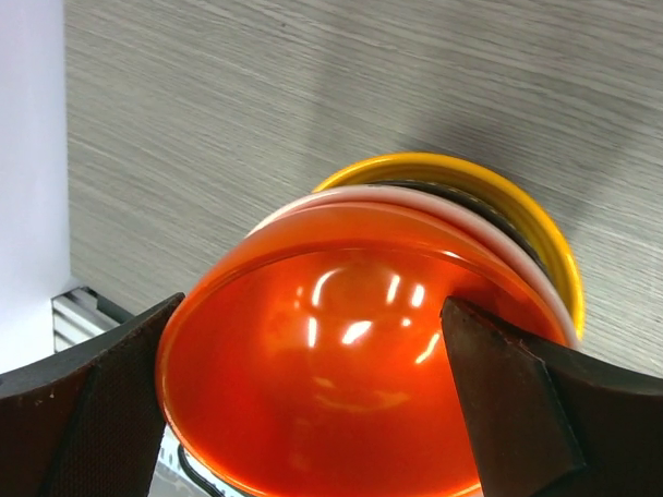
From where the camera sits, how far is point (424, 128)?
0.218 metres

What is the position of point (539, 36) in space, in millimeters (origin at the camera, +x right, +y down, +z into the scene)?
(90, -92, 184)

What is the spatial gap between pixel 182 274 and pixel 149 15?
0.583 ft

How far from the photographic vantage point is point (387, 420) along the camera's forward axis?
16.0 cm

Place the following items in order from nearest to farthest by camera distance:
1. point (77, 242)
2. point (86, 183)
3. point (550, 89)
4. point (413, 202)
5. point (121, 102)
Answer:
1. point (413, 202)
2. point (550, 89)
3. point (121, 102)
4. point (86, 183)
5. point (77, 242)

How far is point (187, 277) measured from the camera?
0.329 meters

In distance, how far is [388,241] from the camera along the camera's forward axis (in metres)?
0.100

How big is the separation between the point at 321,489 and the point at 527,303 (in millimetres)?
99

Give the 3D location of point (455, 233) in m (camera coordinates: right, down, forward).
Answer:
(0.031, -0.004, 0.107)

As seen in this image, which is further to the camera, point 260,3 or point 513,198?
point 260,3

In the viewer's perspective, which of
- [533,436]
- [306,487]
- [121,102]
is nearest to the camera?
[533,436]

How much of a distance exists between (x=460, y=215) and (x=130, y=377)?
0.316ft

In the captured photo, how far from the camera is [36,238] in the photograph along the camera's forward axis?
37.5 cm

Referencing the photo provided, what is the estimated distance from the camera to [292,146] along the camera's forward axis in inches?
9.94

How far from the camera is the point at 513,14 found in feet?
0.608

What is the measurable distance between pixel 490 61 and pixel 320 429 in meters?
0.175

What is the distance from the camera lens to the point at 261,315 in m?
0.152

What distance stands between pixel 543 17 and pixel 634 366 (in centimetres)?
17.4

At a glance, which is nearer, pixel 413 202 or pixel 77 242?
pixel 413 202

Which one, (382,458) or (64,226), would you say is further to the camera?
(64,226)

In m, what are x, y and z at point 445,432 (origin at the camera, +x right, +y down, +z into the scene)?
(0.041, 0.066, 0.153)

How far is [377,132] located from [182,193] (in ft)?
0.495

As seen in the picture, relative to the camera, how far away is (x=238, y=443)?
0.143 meters
